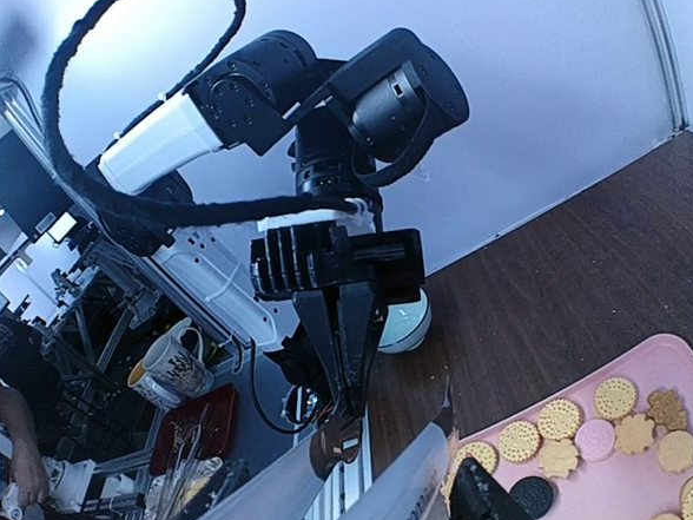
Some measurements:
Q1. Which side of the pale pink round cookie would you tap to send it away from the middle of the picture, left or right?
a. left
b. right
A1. a.

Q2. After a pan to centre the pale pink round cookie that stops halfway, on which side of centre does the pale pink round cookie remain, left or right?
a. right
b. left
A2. a.

